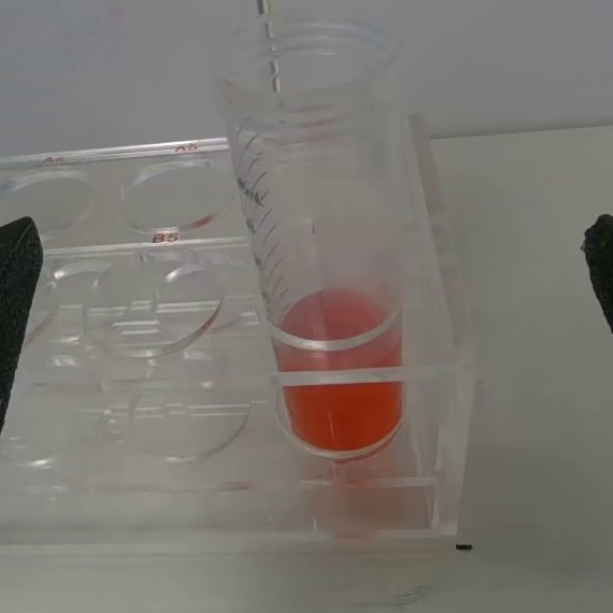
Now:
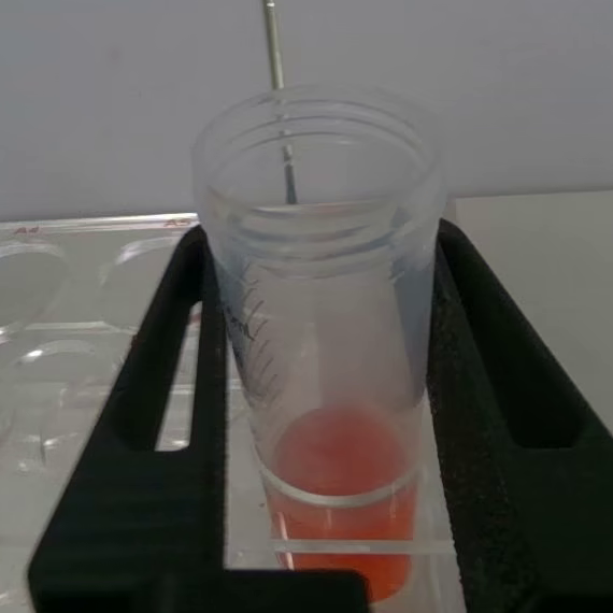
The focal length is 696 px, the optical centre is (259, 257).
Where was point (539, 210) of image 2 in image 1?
[513, 130]
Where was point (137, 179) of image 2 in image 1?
[151, 110]
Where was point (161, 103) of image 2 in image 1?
[172, 39]
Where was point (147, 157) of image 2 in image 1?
[161, 90]
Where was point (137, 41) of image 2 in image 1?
out of view
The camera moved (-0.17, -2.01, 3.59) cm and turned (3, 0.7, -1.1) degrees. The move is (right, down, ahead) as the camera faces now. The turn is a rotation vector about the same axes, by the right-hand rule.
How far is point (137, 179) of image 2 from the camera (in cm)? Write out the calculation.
In image 1: (151, 110)
Lens distortion: small
Corrected for the turn = (151, 110) rotated by (-3, -0.7, 1.1) degrees = (146, 145)
Disparity in y = 145 − 179 = -34 px
Pixels from centre = 145 − 257 = -112 px
Depth = (focal length × move down − pixels from centre × move ahead) ÷ disparity = (696 × (-2.01) − (-112) × 3.59) ÷ (-34) = (-1398.96 − (-402.08)) ÷ (-34) = -996.88 ÷ (-34) = 29.3 cm
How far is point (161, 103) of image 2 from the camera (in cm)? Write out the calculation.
In image 1: (172, 39)
Lens distortion: small
Corrected for the turn = (172, 39) rotated by (-3, -0.7, 1.1) degrees = (169, 76)
Disparity in y = 76 − 103 = -27 px
Pixels from centre = 76 − 257 = -181 px
Depth = (focal length × move down − pixels from centre × move ahead) ÷ disparity = (696 × (-2.01) − (-181) × 3.59) ÷ (-27) = (-1398.96 − (-649.79)) ÷ (-27) = -749.17 ÷ (-27) = 27.7 cm
